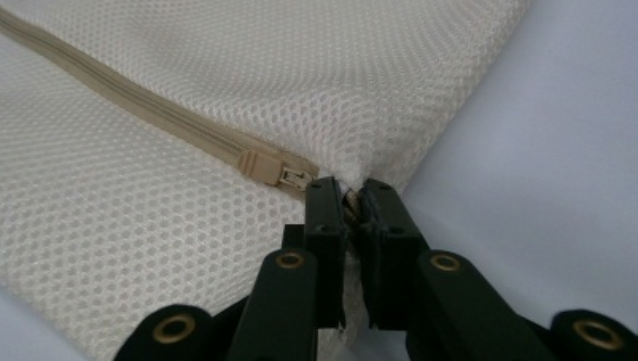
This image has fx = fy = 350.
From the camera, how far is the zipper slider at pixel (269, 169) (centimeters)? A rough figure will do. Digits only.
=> 12
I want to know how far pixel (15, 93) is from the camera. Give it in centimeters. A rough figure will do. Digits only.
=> 16
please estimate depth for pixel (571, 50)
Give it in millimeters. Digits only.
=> 163
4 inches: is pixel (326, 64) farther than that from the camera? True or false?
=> True.
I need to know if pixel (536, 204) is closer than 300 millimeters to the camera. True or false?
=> True.
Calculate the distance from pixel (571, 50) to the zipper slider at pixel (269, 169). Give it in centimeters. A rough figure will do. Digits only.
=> 15
